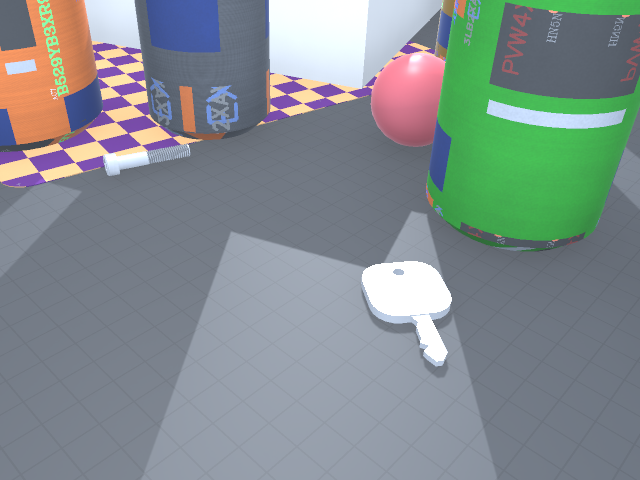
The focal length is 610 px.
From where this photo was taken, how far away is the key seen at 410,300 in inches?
Maybe 7.7 inches.
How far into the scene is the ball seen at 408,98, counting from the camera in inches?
It's 10.4 inches away.
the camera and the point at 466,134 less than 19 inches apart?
yes
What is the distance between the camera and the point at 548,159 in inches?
The camera is 7.7 inches from the point at 548,159.
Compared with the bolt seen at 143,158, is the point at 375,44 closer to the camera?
no
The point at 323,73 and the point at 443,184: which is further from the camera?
The point at 323,73 is farther.
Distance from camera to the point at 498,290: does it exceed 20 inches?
no
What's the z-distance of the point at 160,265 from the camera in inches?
Depth: 8.3 inches.
